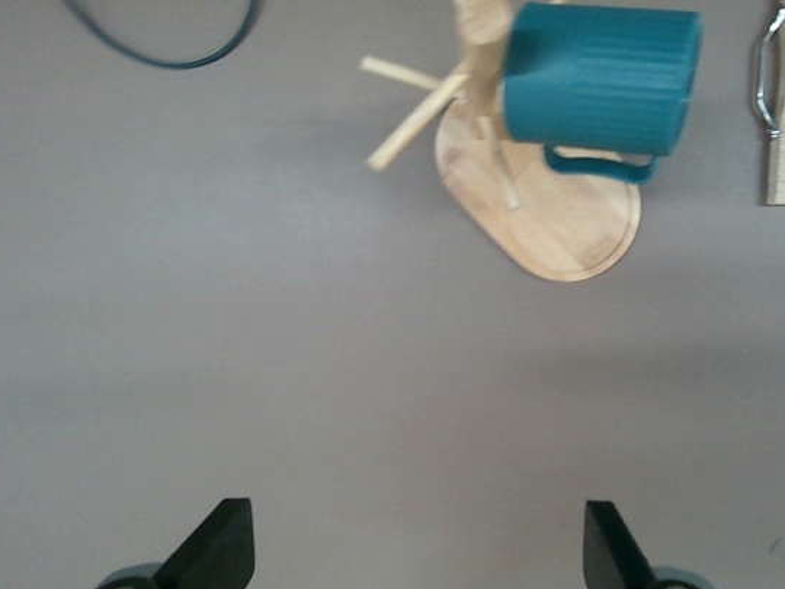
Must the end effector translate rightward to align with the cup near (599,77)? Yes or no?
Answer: yes
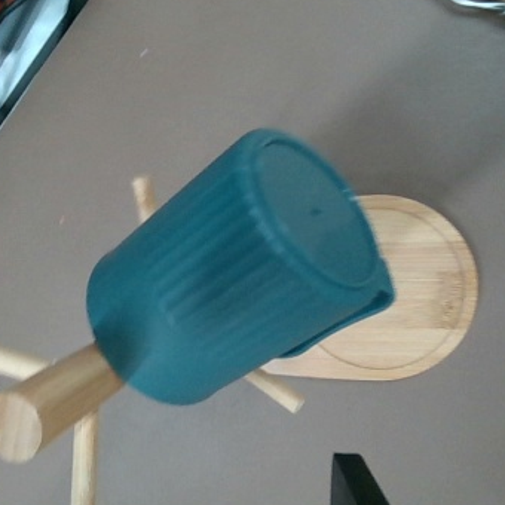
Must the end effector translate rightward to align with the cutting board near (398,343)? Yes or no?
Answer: yes
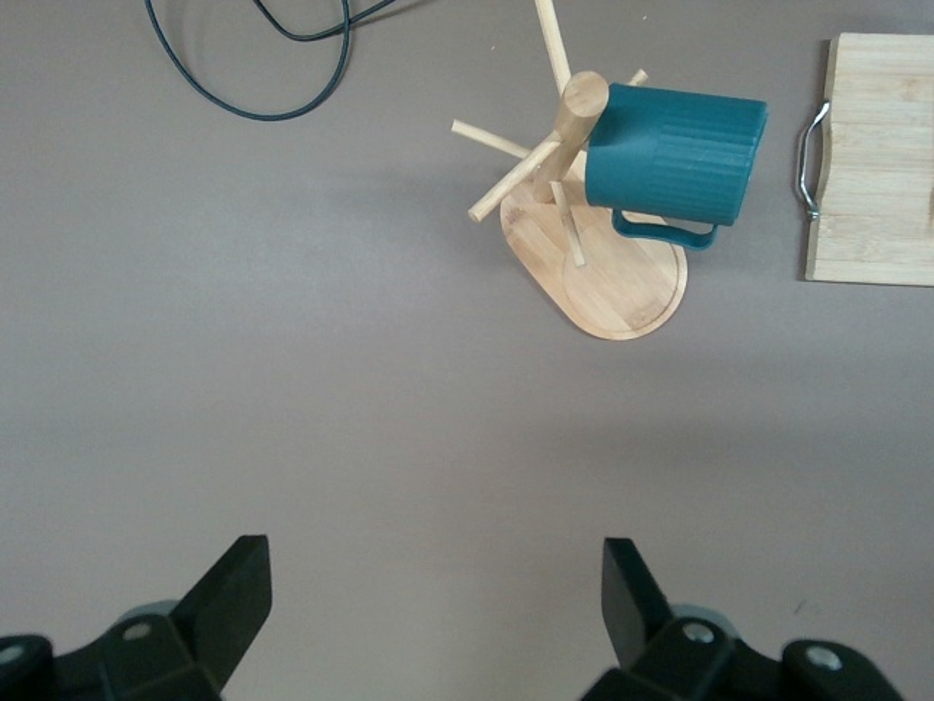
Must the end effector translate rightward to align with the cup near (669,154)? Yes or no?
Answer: yes
